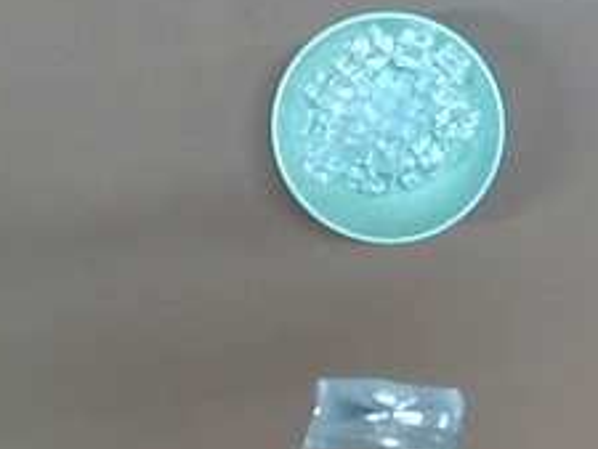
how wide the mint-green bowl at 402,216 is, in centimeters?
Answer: 13.5
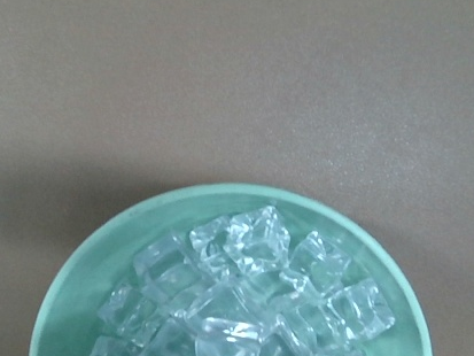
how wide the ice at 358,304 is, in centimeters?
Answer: 1.8
